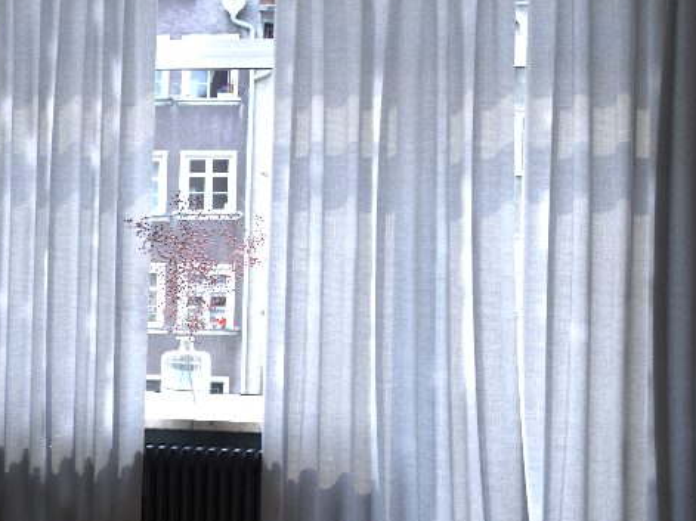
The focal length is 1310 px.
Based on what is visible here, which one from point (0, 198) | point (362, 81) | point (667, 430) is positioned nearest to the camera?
point (667, 430)

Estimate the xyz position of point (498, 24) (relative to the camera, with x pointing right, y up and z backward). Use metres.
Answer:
(0.51, 0.80, -4.42)

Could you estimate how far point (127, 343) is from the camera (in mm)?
4670

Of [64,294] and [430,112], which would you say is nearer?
[430,112]

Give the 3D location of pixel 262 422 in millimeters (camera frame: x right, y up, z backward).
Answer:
(-303, -580, -4705)

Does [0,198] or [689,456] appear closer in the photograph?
[689,456]

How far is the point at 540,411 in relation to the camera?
434cm

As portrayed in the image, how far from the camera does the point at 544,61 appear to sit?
4.39 meters

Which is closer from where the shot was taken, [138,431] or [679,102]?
[679,102]

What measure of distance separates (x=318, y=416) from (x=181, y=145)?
50.0 inches

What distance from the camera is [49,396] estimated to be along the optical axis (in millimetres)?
4720

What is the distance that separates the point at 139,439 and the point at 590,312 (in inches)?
65.1

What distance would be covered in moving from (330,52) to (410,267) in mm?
790

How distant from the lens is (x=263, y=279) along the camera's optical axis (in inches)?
197

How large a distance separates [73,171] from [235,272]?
0.68m

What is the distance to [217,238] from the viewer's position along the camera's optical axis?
5049mm

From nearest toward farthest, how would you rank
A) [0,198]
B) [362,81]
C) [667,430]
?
[667,430], [362,81], [0,198]

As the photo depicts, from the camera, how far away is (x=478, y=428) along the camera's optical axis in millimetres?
4326

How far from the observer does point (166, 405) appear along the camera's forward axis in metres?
4.83

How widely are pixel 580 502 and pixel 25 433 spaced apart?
6.53ft

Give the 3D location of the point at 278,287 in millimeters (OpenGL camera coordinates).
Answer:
(-238, -93, -4571)

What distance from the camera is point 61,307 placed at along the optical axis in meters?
4.74

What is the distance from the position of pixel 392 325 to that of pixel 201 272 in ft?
2.51
